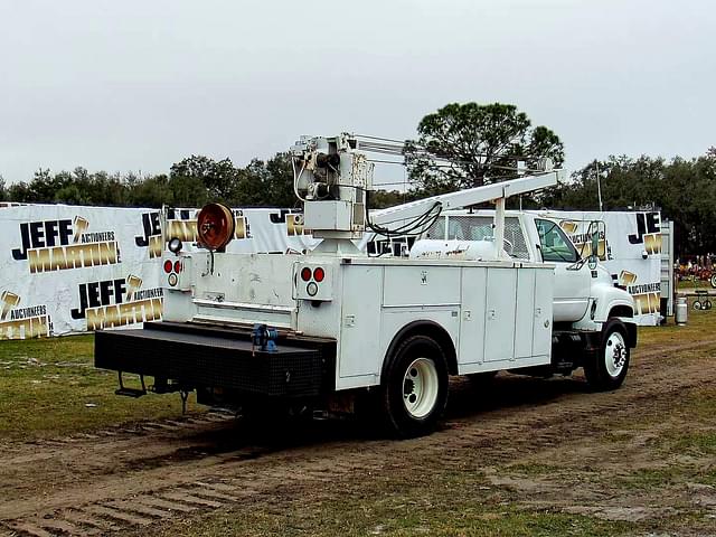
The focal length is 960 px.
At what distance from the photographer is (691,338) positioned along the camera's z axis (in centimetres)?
2059

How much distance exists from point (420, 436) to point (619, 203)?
5370cm

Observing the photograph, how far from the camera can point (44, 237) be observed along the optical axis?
19.2 meters

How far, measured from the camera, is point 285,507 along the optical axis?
6895 millimetres

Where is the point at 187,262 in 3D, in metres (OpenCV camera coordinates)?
(-1.77, -0.06, 9.98)

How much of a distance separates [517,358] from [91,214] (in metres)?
11.8

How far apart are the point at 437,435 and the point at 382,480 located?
6.94 ft

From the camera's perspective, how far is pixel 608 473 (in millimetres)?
8102

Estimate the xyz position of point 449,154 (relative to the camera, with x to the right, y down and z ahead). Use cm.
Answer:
(112, -140, 1186)

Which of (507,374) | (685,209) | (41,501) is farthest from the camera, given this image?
(685,209)

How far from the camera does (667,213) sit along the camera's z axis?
61969mm

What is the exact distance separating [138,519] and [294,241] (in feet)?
55.7

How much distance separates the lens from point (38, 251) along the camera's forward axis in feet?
62.7

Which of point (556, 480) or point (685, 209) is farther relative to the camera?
point (685, 209)

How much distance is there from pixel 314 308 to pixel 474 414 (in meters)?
3.33

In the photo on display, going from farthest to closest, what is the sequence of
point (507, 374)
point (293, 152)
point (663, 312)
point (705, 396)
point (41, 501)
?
point (663, 312) → point (507, 374) → point (705, 396) → point (293, 152) → point (41, 501)

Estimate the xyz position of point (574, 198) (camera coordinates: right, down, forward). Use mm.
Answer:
(13596, -4391, 60375)

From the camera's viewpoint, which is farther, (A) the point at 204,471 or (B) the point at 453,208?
(B) the point at 453,208

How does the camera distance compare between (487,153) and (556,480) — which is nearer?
(556,480)

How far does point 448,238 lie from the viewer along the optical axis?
1213cm

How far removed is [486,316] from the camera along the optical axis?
34.0 ft

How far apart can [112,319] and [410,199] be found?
8.24 m

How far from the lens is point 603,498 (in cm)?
724
